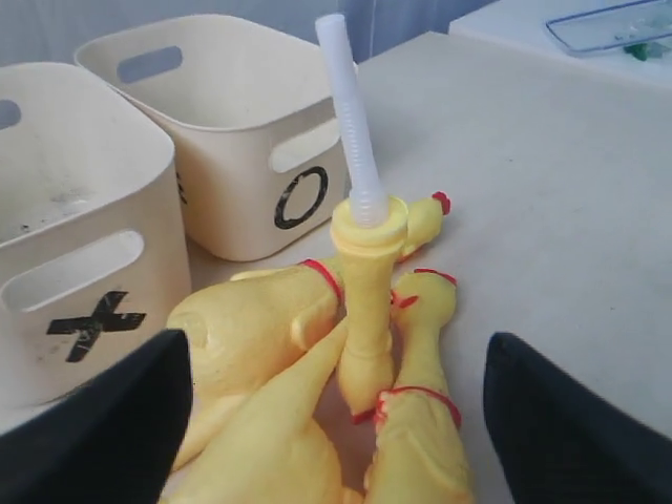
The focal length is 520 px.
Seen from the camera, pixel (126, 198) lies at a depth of 12 in.
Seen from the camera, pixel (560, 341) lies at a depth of 16 in.
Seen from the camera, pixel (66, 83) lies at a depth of 18 in.
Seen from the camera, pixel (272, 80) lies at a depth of 22 in.
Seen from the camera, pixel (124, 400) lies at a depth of 3 in.
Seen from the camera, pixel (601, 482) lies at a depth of 3 in.
